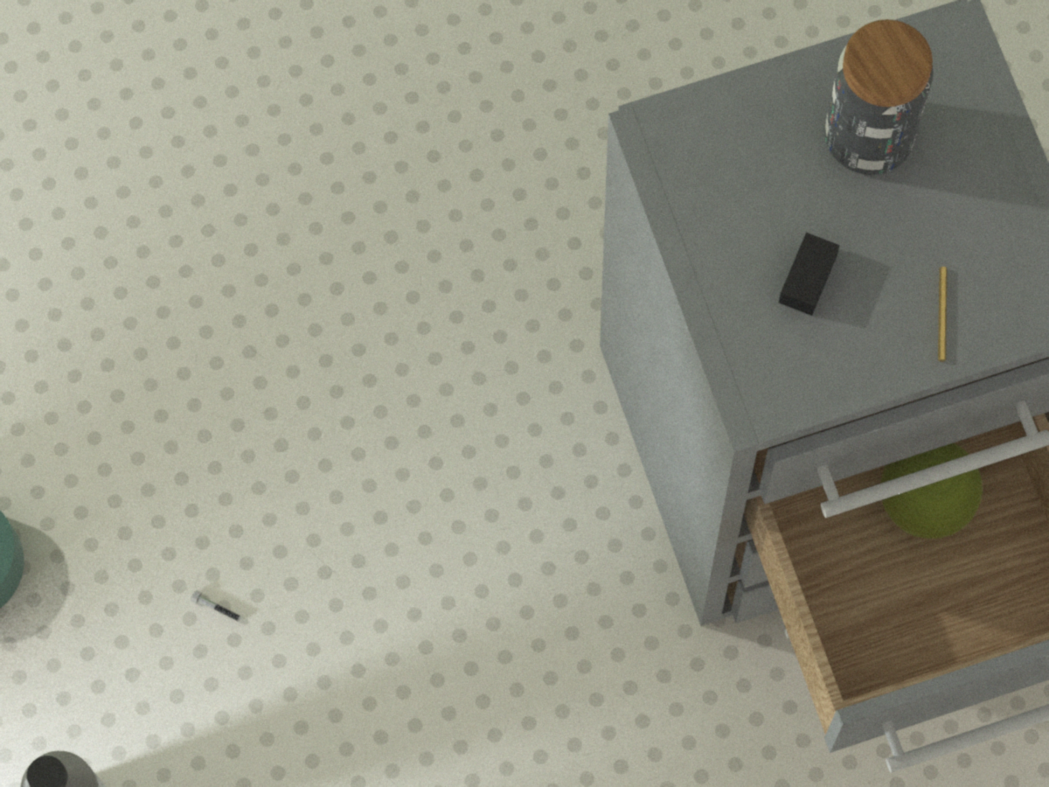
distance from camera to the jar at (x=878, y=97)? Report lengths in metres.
Looks like 1.93m.

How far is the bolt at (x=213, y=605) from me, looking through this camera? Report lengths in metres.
That's 2.48m.

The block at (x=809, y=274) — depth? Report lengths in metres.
It's roughly 2.01m from the lens.

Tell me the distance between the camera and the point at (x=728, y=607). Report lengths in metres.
That's 2.46m.

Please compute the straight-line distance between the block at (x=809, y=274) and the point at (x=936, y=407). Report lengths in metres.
That's roughly 0.13m.

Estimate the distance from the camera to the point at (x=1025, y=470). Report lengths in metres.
2.24m from the camera.

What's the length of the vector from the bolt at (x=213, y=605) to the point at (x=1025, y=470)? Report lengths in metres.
About 0.70m apart.

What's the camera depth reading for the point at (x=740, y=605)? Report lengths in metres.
Its depth is about 2.40m.

